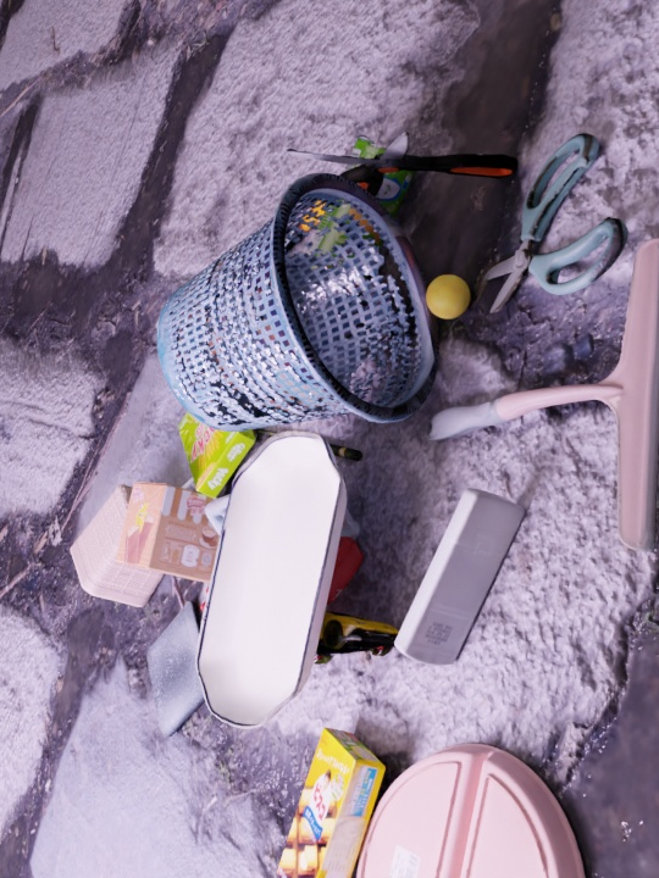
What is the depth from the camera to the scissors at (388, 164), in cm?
99.5
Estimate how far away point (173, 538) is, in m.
1.207
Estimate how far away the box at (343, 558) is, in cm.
109.5
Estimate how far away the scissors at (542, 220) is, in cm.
93.4
